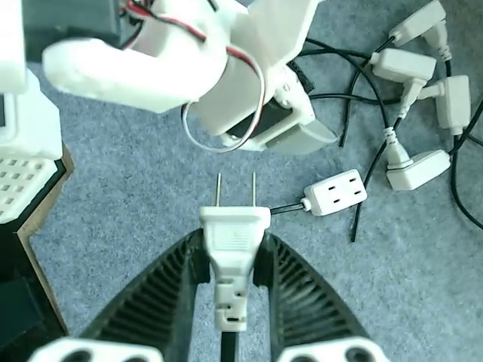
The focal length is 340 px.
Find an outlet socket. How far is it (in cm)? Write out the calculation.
Pixel: (335, 192)
Edge pixels: (303, 205), (362, 183)
Span in the image = √((362 - 303)² + (205 - 183)²) = 63 px
Physical span ≈ 5.6 cm
Distance = focal length × physical span / span in the image = 340 × 5.6 / 63 = 30.2 cm
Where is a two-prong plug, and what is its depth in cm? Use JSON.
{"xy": [232, 226], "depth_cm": 12.1}
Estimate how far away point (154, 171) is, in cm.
27.8
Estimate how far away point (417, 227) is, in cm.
32.9
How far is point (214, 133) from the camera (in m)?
0.165
